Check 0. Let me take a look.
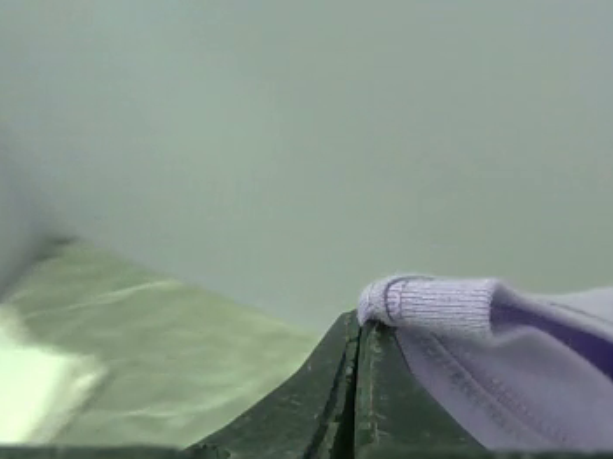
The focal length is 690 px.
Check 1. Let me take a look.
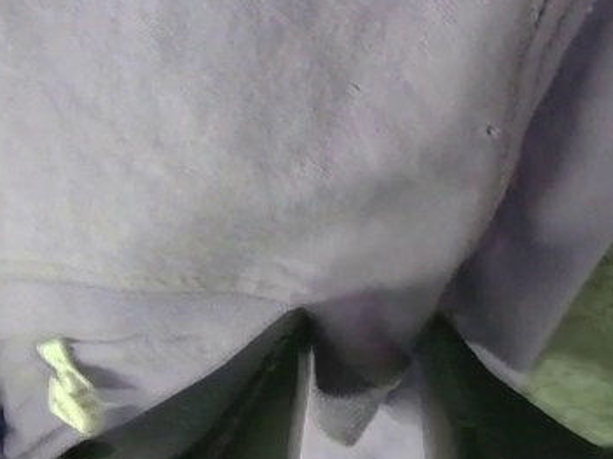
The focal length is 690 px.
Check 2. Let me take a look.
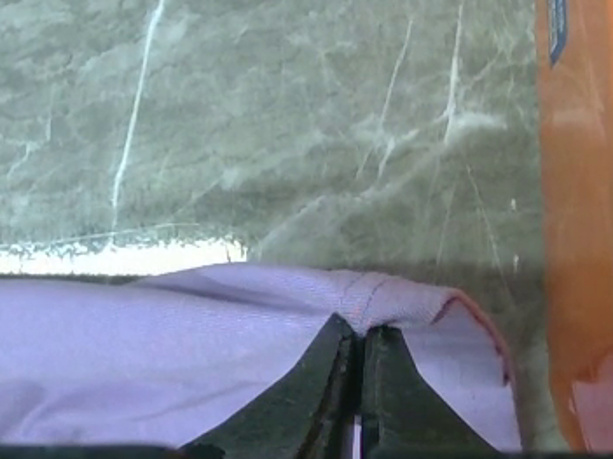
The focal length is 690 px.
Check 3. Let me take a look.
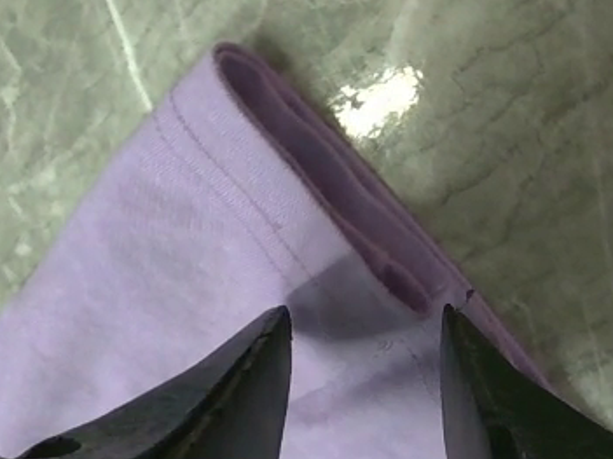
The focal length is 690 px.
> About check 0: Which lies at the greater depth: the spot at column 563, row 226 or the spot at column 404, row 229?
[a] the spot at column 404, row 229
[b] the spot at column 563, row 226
a
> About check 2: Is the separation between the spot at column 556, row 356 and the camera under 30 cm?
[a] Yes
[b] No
a
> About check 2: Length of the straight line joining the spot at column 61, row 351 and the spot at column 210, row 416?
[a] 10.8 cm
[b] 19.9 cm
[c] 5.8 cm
c
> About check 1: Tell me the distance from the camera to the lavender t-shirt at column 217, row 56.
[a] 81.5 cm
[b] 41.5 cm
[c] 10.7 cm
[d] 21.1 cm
c
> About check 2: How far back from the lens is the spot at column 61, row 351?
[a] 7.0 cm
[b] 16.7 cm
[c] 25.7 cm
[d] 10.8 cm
c
